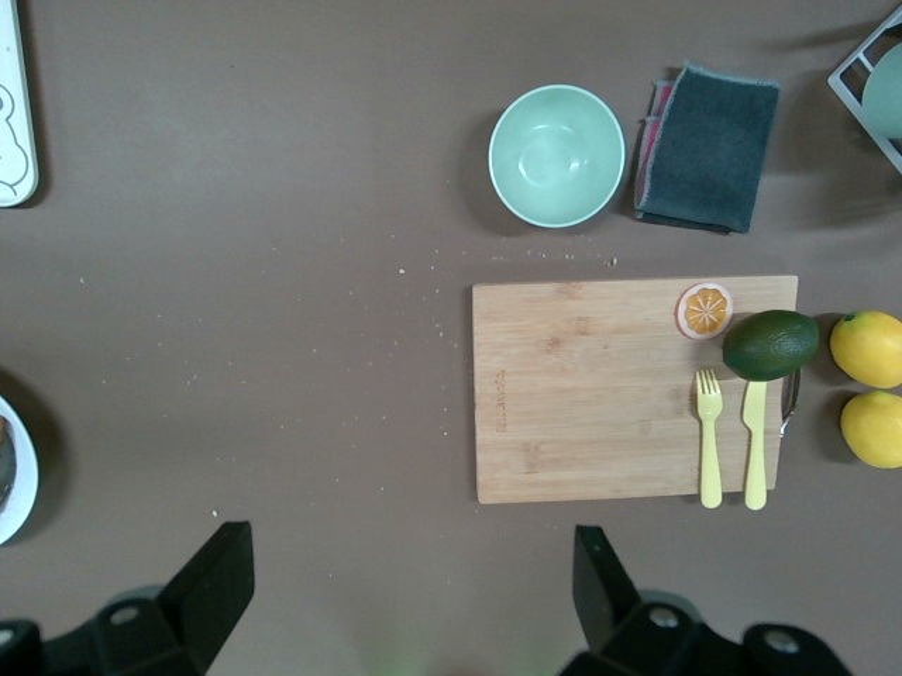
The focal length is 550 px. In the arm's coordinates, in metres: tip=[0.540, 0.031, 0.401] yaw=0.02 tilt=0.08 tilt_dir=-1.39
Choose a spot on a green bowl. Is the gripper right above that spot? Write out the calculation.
Green bowl: pixel (555, 148)
Where the gripper would land: (434, 321)
Offset right in the picture ~ 0.117 m
Offset up in the picture ~ 0.168 m
Picture right, in the arm's axes = (cos(yaw), sin(yaw)) = (cos(0.02), sin(0.02)) = (1.000, 0.020)
Picture up, in the arm's axes = (-sin(yaw), cos(yaw)) = (-0.020, 1.000)
Move = offset right * picture right + offset up * picture up = 0.117 * (1.000, 0.020) + 0.168 * (-0.020, 1.000) = (0.114, 0.170) m
Target = tip + move = (0.540, 0.031) + (0.114, 0.170) = (0.654, 0.201) m
Distance to move = sqrt(0.114**2 + 0.170**2) = 0.205 m
Lined up (within 0.02 m)? 0.205 >= 0.02, so no
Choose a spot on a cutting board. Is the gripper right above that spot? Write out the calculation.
Cutting board: pixel (584, 365)
Where the gripper would land: (434, 321)
Offset right in the picture ~ 0.152 m
Offset up in the picture ~ -0.044 m
Picture right, in the arm's axes = (cos(yaw), sin(yaw)) = (cos(0.02), sin(0.02)) = (1.000, 0.020)
Picture up, in the arm's axes = (-sin(yaw), cos(yaw)) = (-0.020, 1.000)
Move = offset right * picture right + offset up * picture up = 0.152 * (1.000, 0.020) + (-0.044) * (-0.020, 1.000) = (0.153, -0.041) m
Target = tip + move = (0.540, 0.031) + (0.153, -0.041) = (0.693, -0.010) m
Distance to move = sqrt(0.153**2 + (-0.041)**2) = 0.158 m
Lined up (within 0.02 m)? 0.158 >= 0.02, so no
